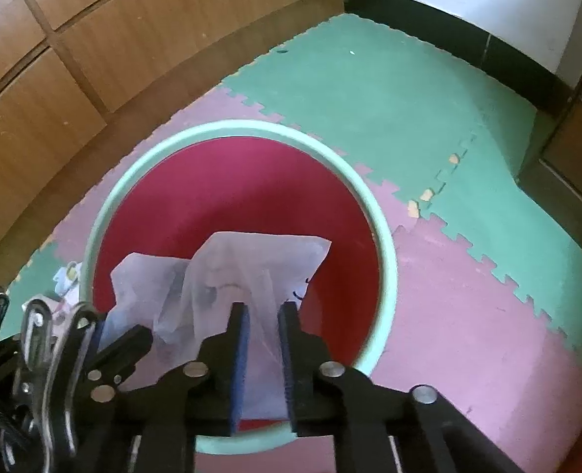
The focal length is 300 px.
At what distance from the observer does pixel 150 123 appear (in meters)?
0.610

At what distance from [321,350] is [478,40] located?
91.0cm

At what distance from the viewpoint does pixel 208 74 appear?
637 mm

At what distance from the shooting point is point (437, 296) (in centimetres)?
41.9

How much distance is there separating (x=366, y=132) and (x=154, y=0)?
48.8cm

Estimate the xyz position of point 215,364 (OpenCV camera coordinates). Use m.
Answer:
(-0.021, 0.038, 0.081)

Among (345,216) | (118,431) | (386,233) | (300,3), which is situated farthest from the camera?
(300,3)

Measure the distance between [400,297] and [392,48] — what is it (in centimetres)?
68.3

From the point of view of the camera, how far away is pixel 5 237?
17.26 inches

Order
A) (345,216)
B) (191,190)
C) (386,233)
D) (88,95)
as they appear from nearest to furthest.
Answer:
(386,233), (345,216), (191,190), (88,95)

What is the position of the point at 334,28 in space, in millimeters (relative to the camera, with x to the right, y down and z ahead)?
(148, -633, 760)

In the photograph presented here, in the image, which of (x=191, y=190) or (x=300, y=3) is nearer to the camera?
(x=191, y=190)

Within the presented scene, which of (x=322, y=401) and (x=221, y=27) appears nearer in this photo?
(x=322, y=401)

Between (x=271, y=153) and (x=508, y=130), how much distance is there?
0.629 meters

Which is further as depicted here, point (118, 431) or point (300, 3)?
point (300, 3)

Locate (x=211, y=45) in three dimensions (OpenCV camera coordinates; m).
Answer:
(-0.173, -0.441, 0.578)

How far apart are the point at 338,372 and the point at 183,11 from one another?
2.116 ft

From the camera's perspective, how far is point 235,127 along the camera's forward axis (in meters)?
0.239

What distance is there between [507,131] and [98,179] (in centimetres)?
95.6

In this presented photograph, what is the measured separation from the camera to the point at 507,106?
578 mm

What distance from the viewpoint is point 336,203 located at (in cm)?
24.6

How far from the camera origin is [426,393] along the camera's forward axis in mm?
66

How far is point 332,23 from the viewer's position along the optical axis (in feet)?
2.542
